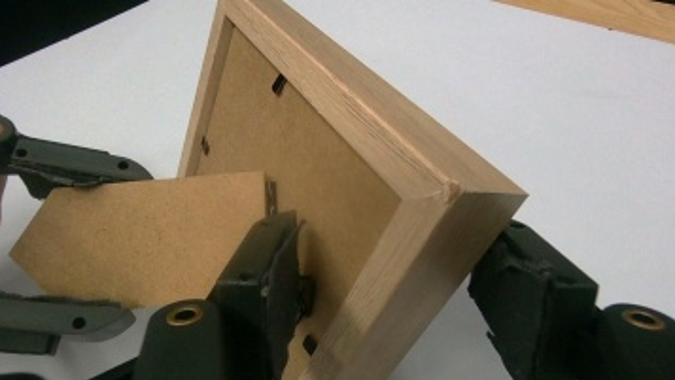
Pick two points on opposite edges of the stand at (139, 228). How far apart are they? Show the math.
True size ~ 3.8 cm
Endpoints: (135, 181), (147, 308)
Size in the image = sqrt((147 - 135)**2 + (308 - 181)**2) = 128 px
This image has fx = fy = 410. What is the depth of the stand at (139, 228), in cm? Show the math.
Depth = focal length * true size / size in the image = 410 * 3.8 / 128 = 12.2 cm
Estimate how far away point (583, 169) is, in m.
0.210
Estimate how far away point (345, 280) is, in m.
0.085
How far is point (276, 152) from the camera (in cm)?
12.1
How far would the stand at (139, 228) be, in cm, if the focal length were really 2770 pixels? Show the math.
Depth = focal length * true size / size in the image = 2770 * 3.8 / 128 = 82.2 cm
